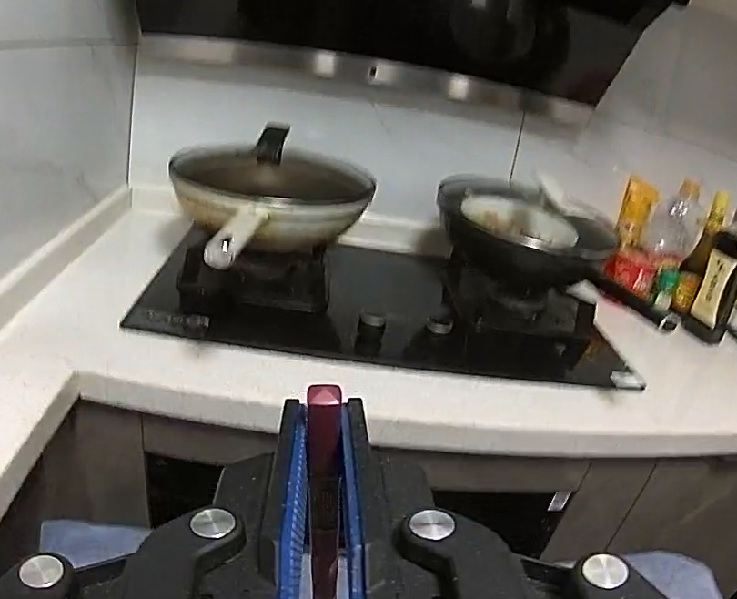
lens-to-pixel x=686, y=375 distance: 84 centimeters
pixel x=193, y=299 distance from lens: 77 centimeters
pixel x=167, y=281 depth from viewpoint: 80 centimeters
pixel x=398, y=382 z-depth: 69 centimeters
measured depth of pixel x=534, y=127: 108 centimeters
